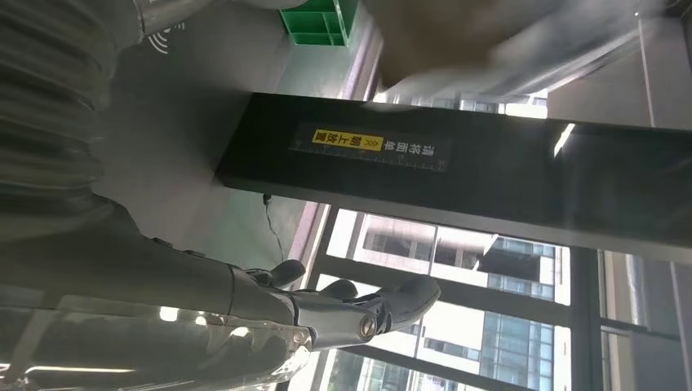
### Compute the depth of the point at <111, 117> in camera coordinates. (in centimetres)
29.2

